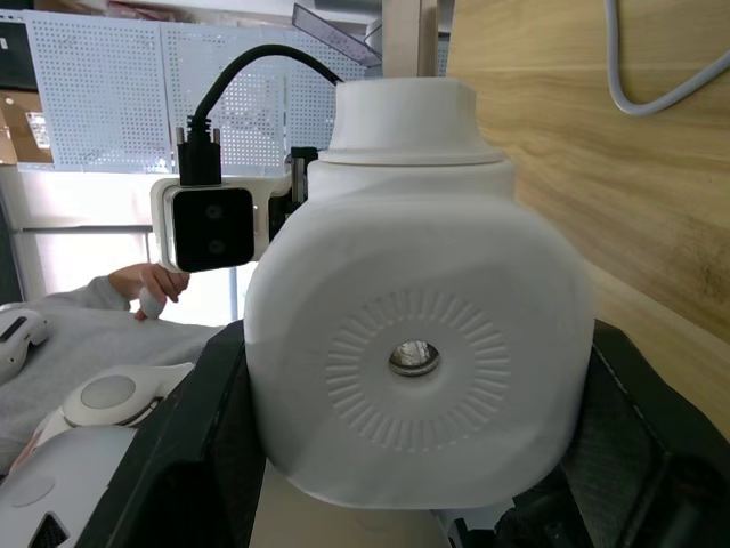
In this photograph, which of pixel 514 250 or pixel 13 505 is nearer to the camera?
pixel 514 250

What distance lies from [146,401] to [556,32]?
0.476m

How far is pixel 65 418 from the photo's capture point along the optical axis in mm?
337

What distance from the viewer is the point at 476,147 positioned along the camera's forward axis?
74mm

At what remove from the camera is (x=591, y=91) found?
1.142 ft

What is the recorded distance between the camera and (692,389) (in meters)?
0.269

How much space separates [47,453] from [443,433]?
0.291 metres

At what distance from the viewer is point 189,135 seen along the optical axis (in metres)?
0.205

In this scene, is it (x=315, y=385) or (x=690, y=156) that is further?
(x=690, y=156)

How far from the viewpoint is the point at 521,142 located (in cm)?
44.7

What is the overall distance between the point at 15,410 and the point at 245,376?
83.2 centimetres

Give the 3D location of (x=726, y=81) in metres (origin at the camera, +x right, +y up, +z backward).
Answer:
(0.202, 0.109, -0.245)

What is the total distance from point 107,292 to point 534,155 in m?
0.854

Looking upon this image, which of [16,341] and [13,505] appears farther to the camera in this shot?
[16,341]

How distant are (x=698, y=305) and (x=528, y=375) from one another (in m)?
0.260

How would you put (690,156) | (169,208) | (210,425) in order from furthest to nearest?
(690,156), (169,208), (210,425)

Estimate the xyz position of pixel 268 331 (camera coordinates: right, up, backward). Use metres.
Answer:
(-0.015, -0.009, -0.070)

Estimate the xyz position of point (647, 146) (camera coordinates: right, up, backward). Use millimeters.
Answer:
(191, 88, -298)

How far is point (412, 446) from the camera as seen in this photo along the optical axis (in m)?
0.078

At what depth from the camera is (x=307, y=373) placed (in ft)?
0.237

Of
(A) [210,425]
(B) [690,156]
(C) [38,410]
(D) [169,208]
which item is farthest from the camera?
(C) [38,410]

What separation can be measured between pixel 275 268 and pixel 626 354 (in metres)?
0.058

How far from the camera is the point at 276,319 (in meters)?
0.069
